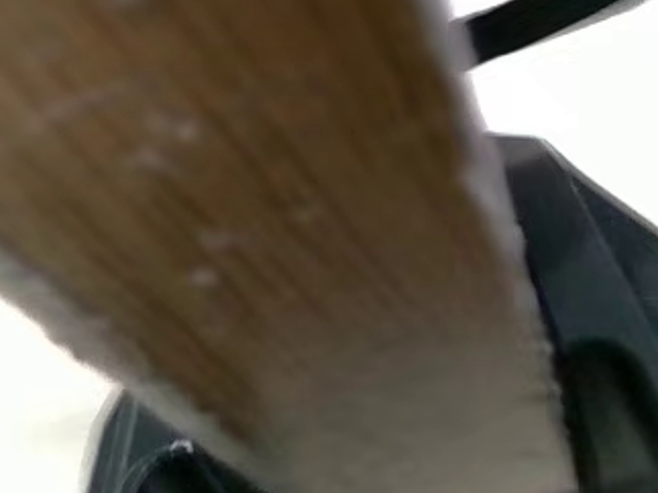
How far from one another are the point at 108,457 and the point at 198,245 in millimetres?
32

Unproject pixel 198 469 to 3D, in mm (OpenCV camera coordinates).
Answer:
(-12, 20, 73)

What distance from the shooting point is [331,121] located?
0.160ft

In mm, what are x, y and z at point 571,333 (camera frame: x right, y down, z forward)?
(19, 7, 65)

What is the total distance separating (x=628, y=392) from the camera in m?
0.06

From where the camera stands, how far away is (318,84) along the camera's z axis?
0.05 m

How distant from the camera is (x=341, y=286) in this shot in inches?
2.34

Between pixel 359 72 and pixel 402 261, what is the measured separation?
0.67 inches

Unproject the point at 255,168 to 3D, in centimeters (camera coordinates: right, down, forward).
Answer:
(-0.5, -0.5, 5.0)

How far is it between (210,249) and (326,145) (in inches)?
0.44

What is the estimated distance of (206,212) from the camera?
0.05 m

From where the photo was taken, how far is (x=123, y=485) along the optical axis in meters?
0.07

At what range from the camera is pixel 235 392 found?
65mm

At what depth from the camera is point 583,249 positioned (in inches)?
2.74

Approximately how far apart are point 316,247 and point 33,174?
0.064ft

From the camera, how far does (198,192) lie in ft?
0.17
